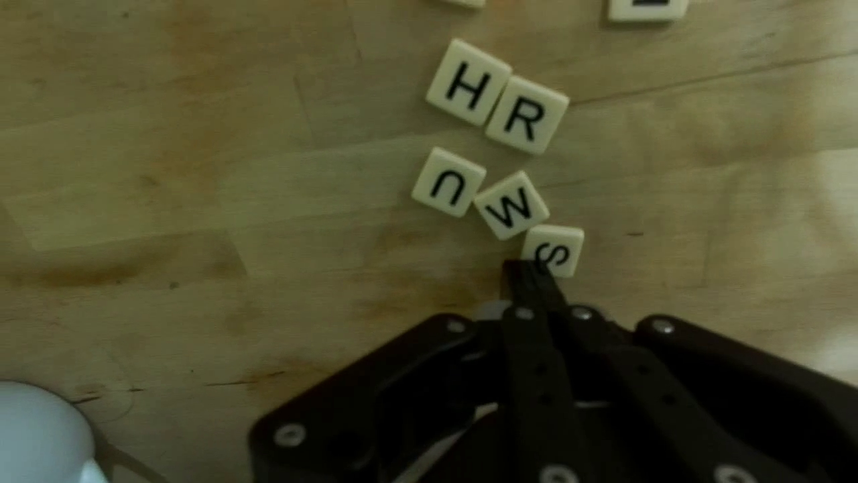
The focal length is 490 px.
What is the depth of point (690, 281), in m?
0.173
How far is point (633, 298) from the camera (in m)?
0.179
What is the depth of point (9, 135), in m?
0.166
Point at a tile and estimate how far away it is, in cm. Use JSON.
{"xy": [531, 104], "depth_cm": 14.0}
